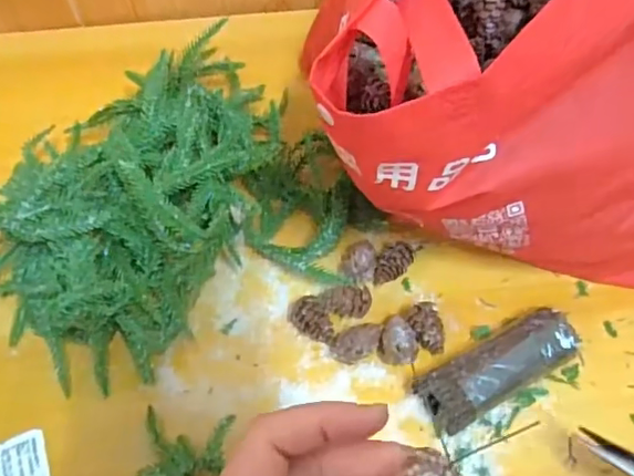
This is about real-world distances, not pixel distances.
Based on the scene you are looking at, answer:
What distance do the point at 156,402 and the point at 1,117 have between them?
0.393m

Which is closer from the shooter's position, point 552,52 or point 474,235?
point 552,52

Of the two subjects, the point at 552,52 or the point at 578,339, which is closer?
the point at 552,52

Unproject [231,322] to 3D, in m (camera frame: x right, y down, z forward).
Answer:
(-0.059, 0.060, 0.436)

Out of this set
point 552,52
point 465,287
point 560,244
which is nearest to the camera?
point 552,52

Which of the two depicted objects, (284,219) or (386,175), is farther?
(284,219)

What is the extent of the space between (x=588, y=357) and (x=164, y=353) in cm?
28.5

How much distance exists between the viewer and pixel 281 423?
0.197 meters

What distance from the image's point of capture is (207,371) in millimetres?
417

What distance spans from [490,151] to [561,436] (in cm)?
18.3

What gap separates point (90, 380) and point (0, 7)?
41.2cm

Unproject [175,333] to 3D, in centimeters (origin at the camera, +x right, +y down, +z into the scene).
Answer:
(-9.4, 6.5, 41.9)

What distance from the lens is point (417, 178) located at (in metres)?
0.316

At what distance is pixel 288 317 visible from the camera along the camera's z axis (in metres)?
0.435

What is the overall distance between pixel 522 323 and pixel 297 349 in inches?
5.96

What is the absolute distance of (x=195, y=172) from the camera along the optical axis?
1.417ft

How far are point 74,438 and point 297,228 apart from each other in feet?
0.687

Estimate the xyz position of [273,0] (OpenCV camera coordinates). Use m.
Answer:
(-0.043, -0.244, 0.644)

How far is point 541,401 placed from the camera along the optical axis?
1.281 ft

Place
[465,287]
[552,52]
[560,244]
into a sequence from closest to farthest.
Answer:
[552,52], [560,244], [465,287]

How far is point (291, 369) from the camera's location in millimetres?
413

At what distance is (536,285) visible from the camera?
1.464 feet

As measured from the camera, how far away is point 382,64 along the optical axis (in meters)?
0.291
